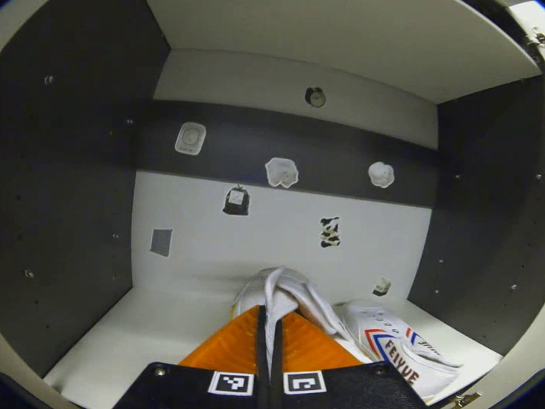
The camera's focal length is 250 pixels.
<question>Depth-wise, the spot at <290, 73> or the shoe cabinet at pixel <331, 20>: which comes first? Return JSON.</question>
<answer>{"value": "shoe cabinet at pixel <331, 20>"}</answer>
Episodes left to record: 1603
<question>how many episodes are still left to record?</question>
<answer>There are 1603 episodes left to record.</answer>
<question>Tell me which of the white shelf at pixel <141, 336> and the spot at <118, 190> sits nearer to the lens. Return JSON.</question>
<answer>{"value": "white shelf at pixel <141, 336>"}</answer>
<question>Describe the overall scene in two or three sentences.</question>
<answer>The camera looks into a box-like compartment with dark side walls and a pale back wall crossed by a dark band, with several small sticker-like patches on it. White footwear sits at the bottom, one piece with red and blue stripes. An orange and black gripper with two square markers reaches in from the bottom edge.</answer>
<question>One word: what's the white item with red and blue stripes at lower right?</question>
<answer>Shoe</answer>
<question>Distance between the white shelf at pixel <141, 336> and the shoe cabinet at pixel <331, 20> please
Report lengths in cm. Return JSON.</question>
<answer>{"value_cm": 46.5}</answer>
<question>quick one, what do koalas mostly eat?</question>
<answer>Koalas mostly eat eucalyptus leaves.</answer>
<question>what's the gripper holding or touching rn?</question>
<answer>A white shoe, it seems</answer>
